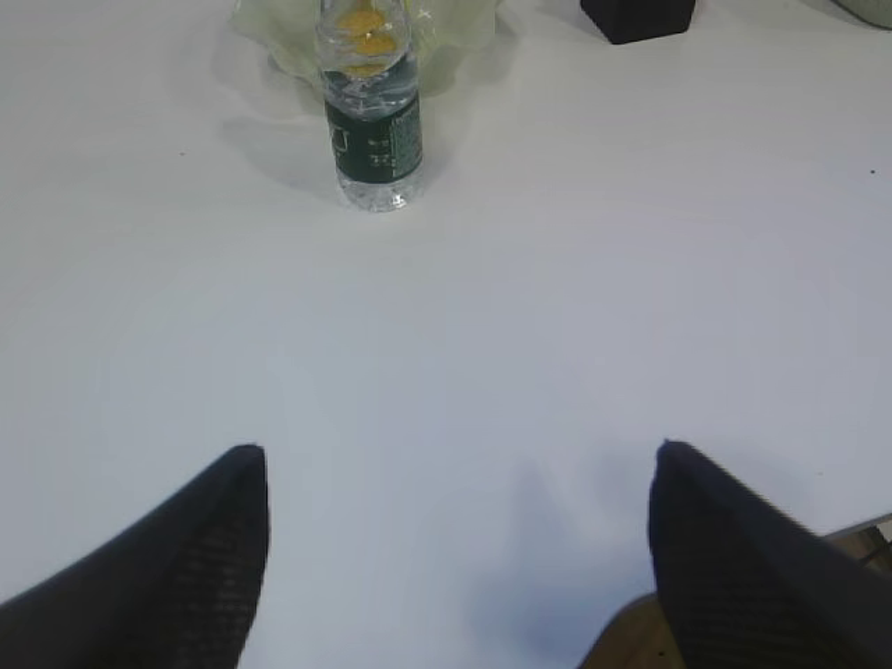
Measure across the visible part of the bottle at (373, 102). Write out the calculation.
Real size: about 5.5 cm
Endpoints: (327, 109), (417, 96)
Size in pixels = sqrt((417 - 327)^2 + (109 - 96)^2) = 91 px
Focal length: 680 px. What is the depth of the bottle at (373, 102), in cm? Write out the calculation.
Depth = focal length * real size / size in pixels = 680 * 5.5 / 91 = 41.1 cm
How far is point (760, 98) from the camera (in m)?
0.547
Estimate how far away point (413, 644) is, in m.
0.306
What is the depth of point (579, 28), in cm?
61.3
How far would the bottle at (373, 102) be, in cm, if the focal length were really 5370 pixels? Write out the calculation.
Depth = focal length * real size / size in pixels = 5370 * 5.5 / 91 = 324.6 cm
